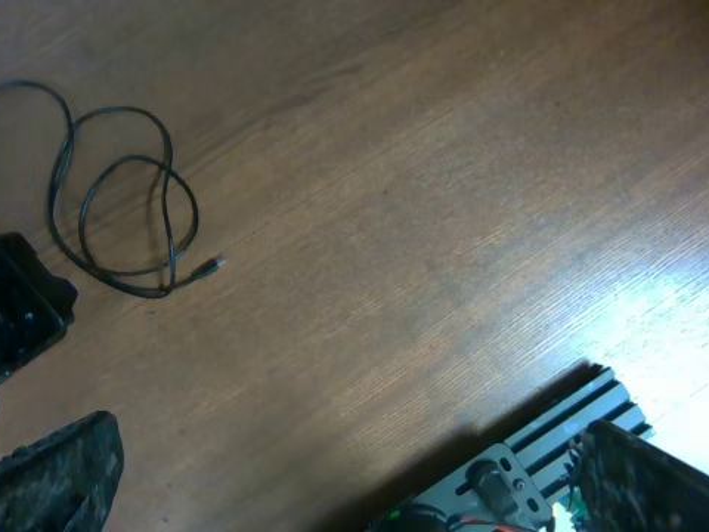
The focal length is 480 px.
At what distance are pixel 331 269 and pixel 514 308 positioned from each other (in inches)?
6.11

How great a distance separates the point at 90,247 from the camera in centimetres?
41.6

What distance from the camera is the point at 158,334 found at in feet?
1.333

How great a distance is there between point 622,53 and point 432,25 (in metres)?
0.167

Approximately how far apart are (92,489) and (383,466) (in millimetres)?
335

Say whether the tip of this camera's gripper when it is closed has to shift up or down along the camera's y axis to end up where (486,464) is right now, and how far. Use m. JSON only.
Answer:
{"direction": "down", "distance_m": 0.113}

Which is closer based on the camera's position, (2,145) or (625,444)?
(625,444)

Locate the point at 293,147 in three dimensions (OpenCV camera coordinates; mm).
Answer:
(-53, -103, 417)

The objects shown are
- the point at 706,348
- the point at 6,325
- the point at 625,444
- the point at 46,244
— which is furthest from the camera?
the point at 46,244

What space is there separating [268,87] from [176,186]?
11.9 cm

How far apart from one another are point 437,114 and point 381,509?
332mm

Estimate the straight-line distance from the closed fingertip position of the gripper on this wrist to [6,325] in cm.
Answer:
25.7

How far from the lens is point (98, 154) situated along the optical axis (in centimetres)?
42.4

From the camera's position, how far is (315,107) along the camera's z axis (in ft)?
1.377

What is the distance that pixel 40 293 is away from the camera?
27.0cm

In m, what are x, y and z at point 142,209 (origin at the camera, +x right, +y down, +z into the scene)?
(-0.185, -0.050, 0.418)

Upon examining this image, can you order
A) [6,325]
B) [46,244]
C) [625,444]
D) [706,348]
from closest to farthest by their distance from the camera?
[625,444] → [6,325] → [706,348] → [46,244]

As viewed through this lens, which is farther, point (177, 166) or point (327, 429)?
point (177, 166)

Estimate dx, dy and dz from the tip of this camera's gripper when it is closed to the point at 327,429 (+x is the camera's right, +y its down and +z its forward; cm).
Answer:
(-2.2, 9.9, 29.8)

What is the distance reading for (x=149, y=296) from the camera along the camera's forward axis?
410mm

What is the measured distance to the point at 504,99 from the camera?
0.413 meters

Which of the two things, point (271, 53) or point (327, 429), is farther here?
point (271, 53)

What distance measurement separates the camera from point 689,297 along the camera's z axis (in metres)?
0.390

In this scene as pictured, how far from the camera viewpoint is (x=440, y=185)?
40.8 centimetres

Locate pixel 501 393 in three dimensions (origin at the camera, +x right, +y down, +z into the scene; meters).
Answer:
(0.120, 0.104, 0.389)

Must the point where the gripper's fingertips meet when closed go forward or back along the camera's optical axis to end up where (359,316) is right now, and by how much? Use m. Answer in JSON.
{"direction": "forward", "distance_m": 0.306}

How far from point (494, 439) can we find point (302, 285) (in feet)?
0.657
